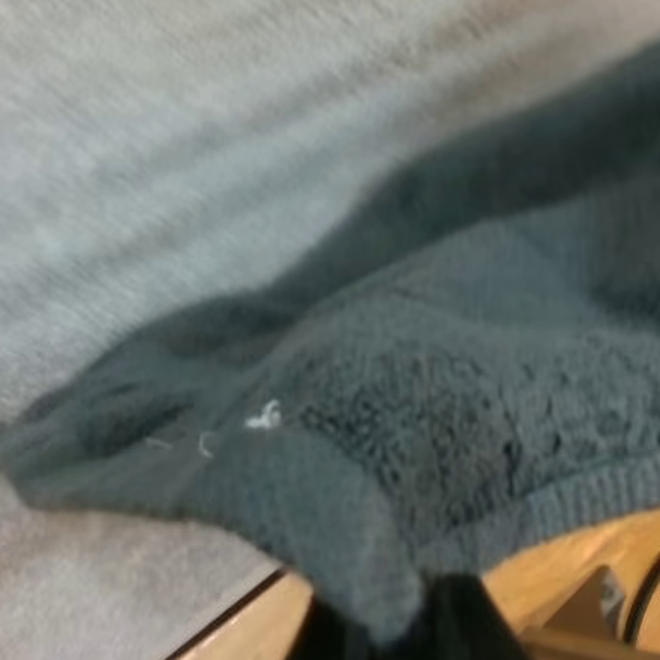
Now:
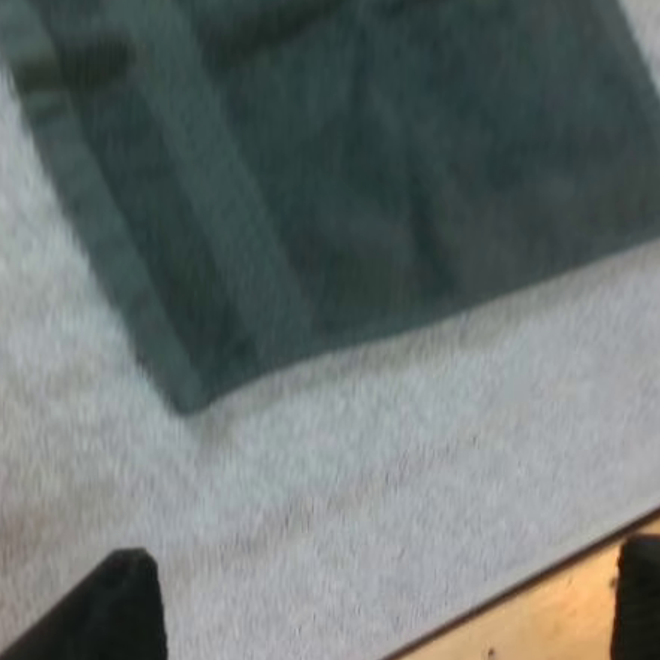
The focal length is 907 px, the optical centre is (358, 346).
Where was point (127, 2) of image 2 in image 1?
out of view
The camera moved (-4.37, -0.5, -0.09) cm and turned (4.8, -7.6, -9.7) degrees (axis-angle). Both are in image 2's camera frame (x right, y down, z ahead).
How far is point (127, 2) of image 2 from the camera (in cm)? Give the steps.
Same point in image 1: out of view, so can't triangulate
Depth by eye ~ 36.1 cm
